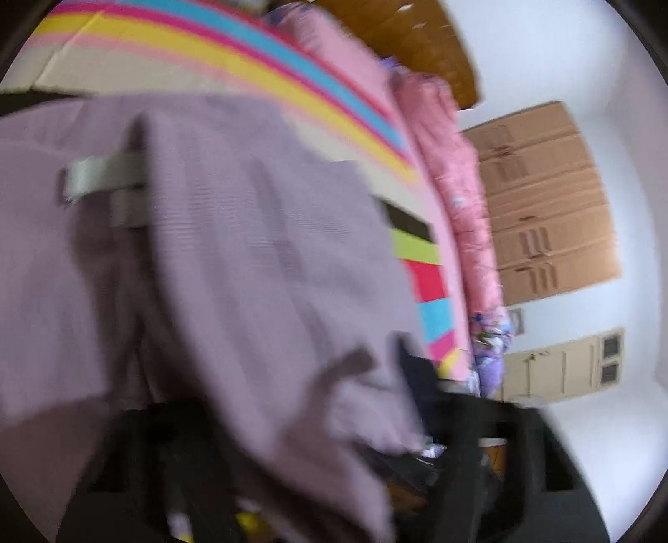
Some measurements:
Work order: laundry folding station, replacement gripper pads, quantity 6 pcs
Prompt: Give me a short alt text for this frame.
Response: Gripper over cloth in a bedroom

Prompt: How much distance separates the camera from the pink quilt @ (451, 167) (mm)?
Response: 966 mm

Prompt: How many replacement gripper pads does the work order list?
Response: 6 pcs

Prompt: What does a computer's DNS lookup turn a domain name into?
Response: An IP address

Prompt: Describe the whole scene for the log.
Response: A wrist or hand-held camera looks over a bed with a multicoloured striped sheet, and a pale mauve cloth with a light tag fills the foreground near black gripper fingers. Pink bedding and a brown headboard-like panel are further back. Tan cupboards stand against a pale wall on the right, and the view is tilted.

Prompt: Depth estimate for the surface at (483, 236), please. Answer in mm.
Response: 1022 mm

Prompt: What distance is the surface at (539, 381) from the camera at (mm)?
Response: 2491 mm

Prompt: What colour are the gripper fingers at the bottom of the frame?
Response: The gripper fingers are black.

